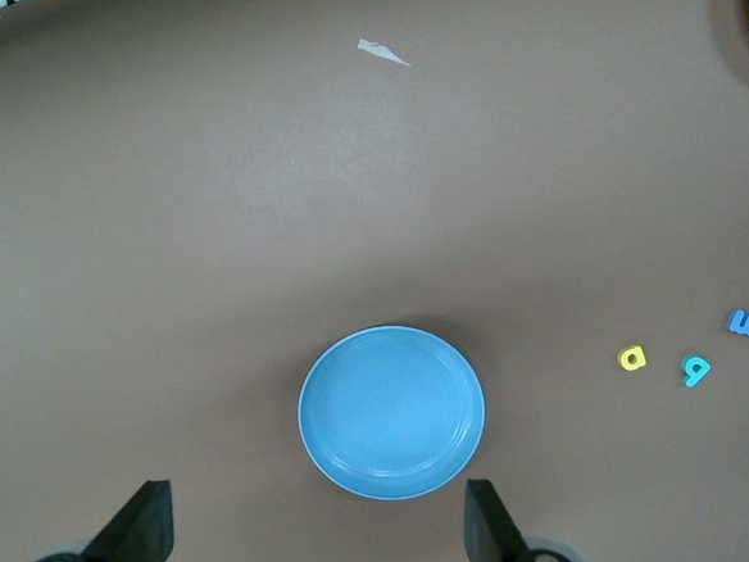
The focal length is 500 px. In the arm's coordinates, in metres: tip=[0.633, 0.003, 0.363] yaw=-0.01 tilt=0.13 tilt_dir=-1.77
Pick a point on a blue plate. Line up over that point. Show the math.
Blue plate: at (393, 415)
Where the gripper would land: (350, 286)
Offset right in the image: about 0.044 m
Offset up in the image: about -0.142 m
Image right, in the arm's axes = (cos(yaw), sin(yaw)) = (cos(-0.01), sin(-0.01)) = (1.000, -0.010)
Image up, in the arm's axes = (-sin(yaw), cos(yaw)) = (0.010, 1.000)
Move = offset right * image right + offset up * image up = 0.044 * (1.000, -0.010) + (-0.142) * (0.010, 1.000) = (0.043, -0.142) m
New position = tip + move = (0.633, 0.003) + (0.043, -0.142) = (0.676, -0.139) m
Length of the move = sqrt(0.043^2 + (-0.142)^2) = 0.148 m
Lined up before moving (within 0.02 m)? 0.148 >= 0.02, so no
